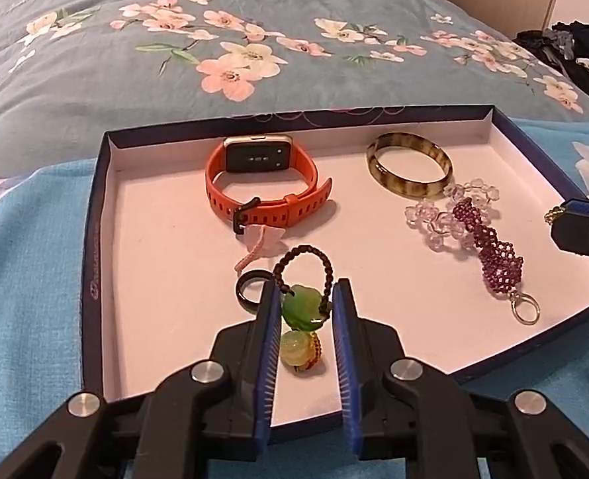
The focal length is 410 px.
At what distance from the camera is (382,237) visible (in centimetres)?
23.1

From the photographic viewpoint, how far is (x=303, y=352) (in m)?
0.168

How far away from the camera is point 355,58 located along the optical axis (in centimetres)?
59.5

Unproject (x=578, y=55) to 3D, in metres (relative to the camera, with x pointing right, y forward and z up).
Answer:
(1.141, 1.213, 0.697)

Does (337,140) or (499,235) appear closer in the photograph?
(499,235)

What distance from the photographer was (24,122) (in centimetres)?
36.4

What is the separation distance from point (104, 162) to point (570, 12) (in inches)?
80.94

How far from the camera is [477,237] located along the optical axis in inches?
8.70

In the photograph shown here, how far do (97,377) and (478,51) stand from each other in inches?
34.31

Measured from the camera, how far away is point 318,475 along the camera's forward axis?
0.143 m

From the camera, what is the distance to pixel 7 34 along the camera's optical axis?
0.602 m

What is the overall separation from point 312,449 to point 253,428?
93 mm

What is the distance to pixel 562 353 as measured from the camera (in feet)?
0.599

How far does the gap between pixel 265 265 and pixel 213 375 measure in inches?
5.06

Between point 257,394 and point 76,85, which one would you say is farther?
point 76,85

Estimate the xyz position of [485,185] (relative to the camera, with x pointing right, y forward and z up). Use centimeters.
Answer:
(13.8, 27.1, 3.7)

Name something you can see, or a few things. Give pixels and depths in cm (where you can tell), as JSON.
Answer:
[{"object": "floral duvet", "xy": [167, 27], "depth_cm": 52.3}, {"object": "black ring", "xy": [249, 289]}, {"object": "clear bead bracelet", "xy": [438, 219]}, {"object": "yellow-green charm", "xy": [296, 348], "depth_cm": 17.0}, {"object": "tortoiseshell bangle", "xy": [408, 165]}, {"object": "orange watch", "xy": [263, 186]}]

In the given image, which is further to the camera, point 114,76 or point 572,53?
point 572,53
